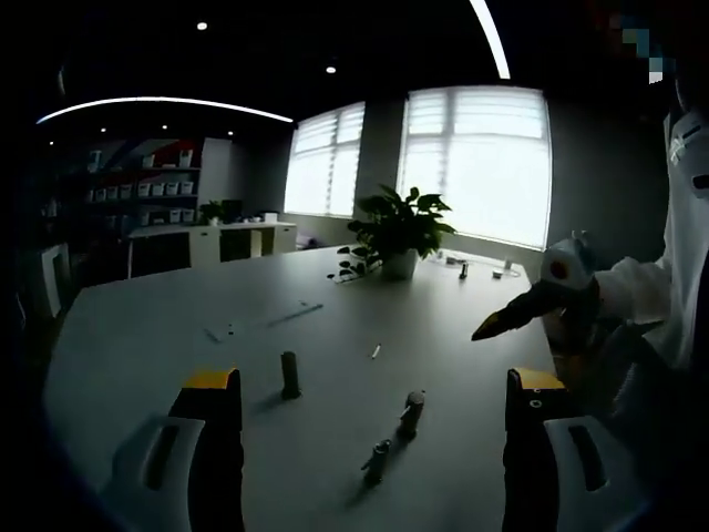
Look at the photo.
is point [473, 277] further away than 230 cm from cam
No.
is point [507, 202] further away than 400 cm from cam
No.
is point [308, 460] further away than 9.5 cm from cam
Yes.
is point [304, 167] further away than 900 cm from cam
No.
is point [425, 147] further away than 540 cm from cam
No.
